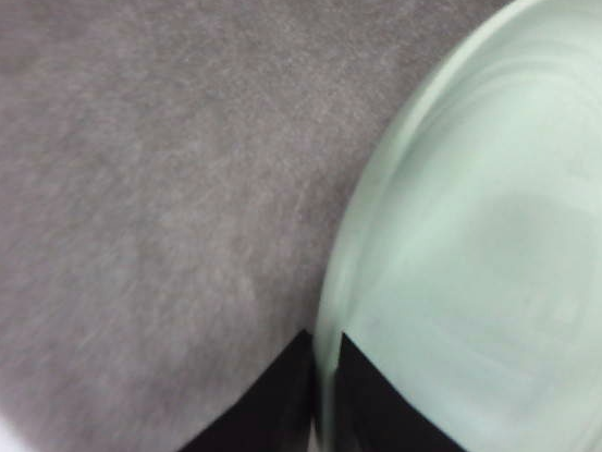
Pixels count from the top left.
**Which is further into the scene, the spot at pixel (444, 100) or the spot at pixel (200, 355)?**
the spot at pixel (200, 355)

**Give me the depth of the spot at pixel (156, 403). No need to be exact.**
182 mm

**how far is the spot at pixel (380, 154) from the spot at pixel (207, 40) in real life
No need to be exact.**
103 mm

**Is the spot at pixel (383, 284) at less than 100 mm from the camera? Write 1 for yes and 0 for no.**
0

